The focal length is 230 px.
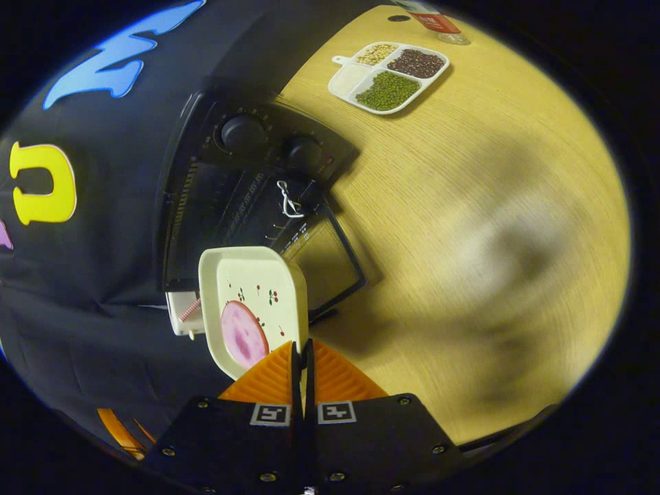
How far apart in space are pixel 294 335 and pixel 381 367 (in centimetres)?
15.7

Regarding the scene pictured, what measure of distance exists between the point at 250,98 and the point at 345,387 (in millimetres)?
226

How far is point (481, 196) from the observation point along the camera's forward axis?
0.512 feet

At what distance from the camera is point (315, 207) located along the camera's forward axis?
24.8 cm

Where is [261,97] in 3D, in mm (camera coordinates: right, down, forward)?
(-49, -140, 132)

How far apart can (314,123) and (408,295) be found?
213 mm

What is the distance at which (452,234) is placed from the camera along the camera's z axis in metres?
0.179

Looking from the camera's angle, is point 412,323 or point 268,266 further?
point 412,323

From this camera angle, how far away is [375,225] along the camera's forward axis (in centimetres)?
24.0

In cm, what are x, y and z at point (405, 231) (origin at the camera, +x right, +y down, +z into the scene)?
(7.8, -1.9, 21.3)

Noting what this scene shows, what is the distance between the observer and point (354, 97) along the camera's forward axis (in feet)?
0.746

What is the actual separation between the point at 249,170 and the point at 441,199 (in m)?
0.191

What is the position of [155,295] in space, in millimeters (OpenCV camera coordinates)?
(-659, 208, 625)

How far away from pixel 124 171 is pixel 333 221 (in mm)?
587

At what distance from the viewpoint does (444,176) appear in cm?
18.1

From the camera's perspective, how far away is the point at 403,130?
204mm

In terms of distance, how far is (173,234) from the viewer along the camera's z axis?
0.722 ft

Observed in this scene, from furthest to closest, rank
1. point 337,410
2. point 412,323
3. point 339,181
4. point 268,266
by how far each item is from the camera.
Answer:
point 339,181 > point 412,323 > point 268,266 > point 337,410

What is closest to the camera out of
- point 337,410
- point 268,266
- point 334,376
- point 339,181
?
point 337,410

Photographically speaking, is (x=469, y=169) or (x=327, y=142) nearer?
(x=469, y=169)

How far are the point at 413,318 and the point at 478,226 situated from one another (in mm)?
119

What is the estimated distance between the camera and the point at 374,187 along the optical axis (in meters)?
0.239

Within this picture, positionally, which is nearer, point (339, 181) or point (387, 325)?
point (387, 325)
